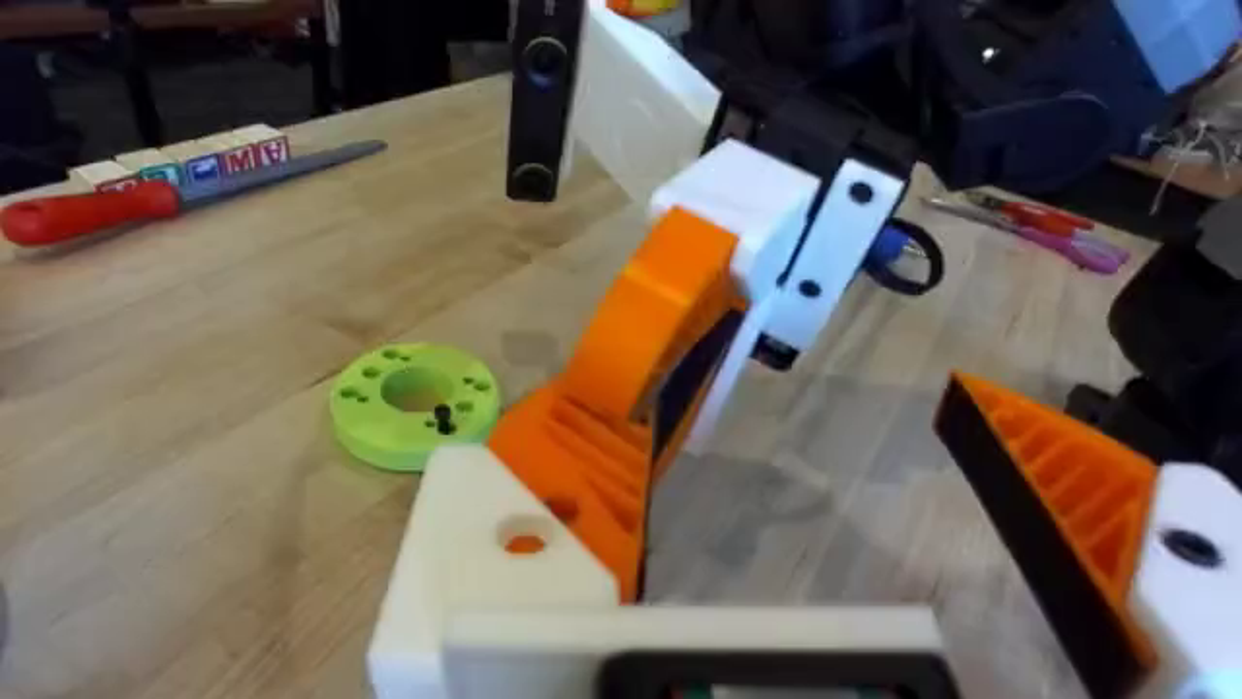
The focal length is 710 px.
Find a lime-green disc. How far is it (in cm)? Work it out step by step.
Pixel: (416, 395)
Opposite edges: (340, 438), (487, 367)
Apparent span = √((487 − 340)² + (438 − 367)²) = 163 px
Physical span ≈ 8.9 cm
Depth = focal length × physical span ÷ apparent span = 710 × 8.9 ÷ 163 = 38.8 cm
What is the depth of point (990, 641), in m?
0.335
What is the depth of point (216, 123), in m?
2.762
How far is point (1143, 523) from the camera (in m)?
0.116
